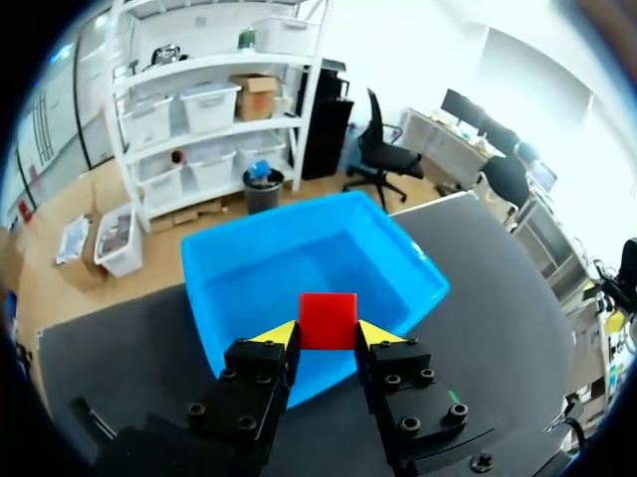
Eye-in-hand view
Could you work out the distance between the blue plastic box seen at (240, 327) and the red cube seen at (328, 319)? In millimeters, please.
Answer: ~133 millimeters.
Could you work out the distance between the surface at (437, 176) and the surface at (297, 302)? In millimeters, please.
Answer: ~2722 millimeters.
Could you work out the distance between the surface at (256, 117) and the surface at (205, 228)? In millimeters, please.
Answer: ~732 millimeters.
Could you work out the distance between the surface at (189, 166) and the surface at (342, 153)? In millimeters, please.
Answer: ~1219 millimeters.
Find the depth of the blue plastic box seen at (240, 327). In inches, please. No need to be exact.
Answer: ~8 inches.
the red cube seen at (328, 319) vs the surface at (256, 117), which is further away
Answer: The surface at (256, 117).
